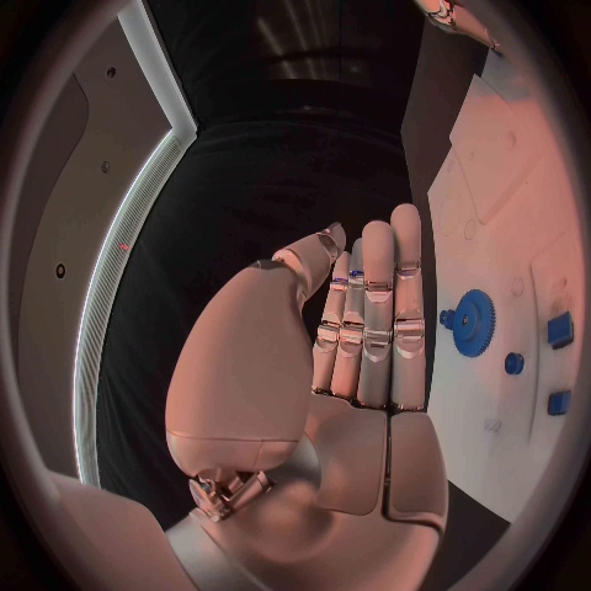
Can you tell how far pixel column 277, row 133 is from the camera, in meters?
0.967 meters
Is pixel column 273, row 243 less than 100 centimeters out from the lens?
yes
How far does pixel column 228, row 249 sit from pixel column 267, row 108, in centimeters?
106.2 centimeters
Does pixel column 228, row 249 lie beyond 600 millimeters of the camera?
yes
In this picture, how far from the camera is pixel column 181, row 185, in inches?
36.4 inches
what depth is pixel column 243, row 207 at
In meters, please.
0.806 meters
